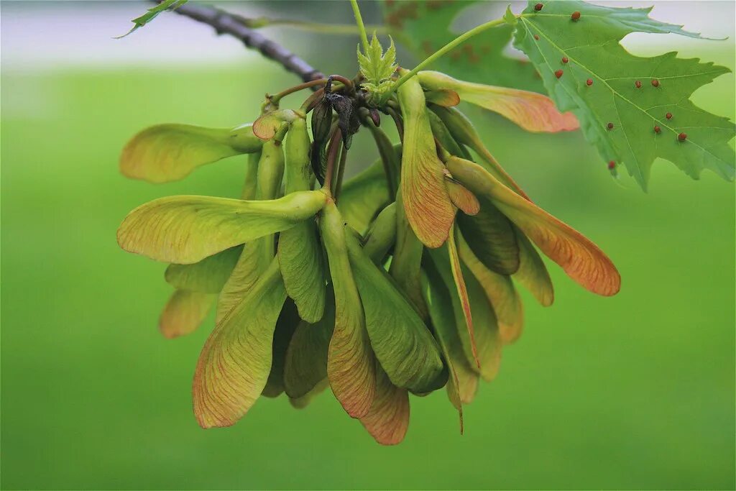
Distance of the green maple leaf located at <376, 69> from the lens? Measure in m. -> 0.246 meters.
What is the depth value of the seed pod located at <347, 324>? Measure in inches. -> 9.0 inches.
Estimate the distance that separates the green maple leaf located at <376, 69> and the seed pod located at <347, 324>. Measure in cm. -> 5.9 centimeters.
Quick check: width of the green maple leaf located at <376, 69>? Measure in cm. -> 0.8 centimeters.
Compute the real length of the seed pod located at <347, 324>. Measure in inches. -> 1.8 inches.
